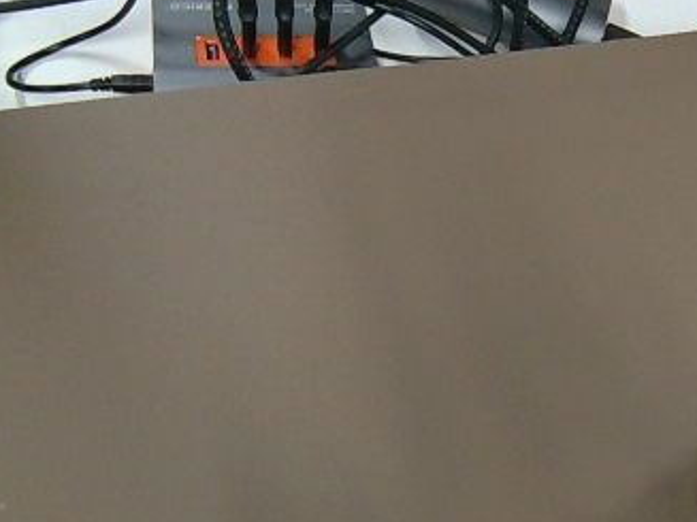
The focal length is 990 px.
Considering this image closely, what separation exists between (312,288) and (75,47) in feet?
0.593

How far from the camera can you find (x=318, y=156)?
0.347m

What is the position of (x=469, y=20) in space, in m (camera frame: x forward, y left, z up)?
(0.436, -0.053, 0.105)

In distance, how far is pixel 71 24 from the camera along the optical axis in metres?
0.442

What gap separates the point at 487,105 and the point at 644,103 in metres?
0.063

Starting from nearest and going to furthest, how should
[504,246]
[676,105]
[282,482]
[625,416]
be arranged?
[282,482] → [625,416] → [504,246] → [676,105]

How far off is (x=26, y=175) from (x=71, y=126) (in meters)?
0.023

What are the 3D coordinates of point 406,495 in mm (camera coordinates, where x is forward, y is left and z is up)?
(291, -17, -69)

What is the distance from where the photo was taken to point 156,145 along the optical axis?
0.342 metres

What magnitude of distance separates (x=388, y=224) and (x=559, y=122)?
80 millimetres

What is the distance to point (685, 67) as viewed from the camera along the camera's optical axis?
383mm

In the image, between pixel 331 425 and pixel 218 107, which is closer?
pixel 331 425

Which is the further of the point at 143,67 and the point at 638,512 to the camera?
the point at 143,67

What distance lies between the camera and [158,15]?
424mm

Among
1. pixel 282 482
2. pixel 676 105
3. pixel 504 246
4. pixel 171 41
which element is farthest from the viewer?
pixel 171 41

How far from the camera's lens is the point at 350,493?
290 mm

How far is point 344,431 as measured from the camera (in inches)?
11.79

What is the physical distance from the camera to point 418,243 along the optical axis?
0.334 m

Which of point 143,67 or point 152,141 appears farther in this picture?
point 143,67

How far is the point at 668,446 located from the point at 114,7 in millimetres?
298

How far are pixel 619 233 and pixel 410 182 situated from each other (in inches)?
3.00

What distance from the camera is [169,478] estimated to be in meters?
0.288

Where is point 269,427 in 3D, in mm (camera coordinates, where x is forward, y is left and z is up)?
(298, 23, -50)
